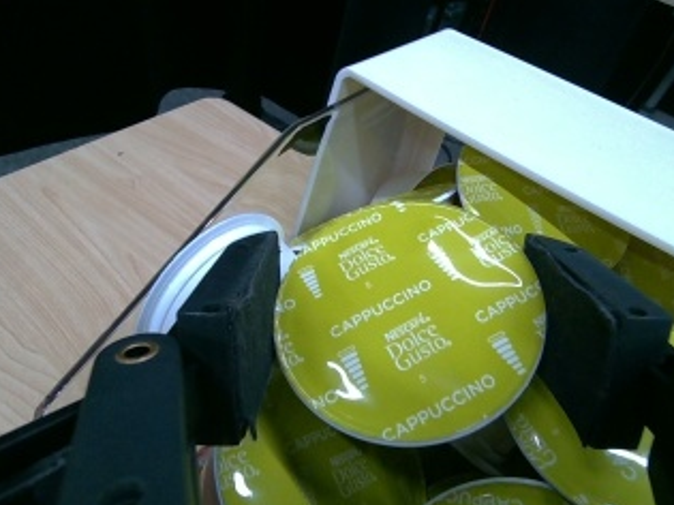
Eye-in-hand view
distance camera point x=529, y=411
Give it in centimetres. That's 7.5 cm.
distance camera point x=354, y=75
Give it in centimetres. That's 13.3 cm.
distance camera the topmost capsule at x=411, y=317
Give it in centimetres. That's 8.6 cm.
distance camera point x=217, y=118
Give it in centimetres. That's 54.4 cm.
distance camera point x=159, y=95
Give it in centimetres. That's 140.9 cm.
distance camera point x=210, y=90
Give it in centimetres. That's 154.3 cm.
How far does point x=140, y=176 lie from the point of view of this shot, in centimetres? About 45.7 cm.
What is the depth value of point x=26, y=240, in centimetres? Approximately 38.4 cm.
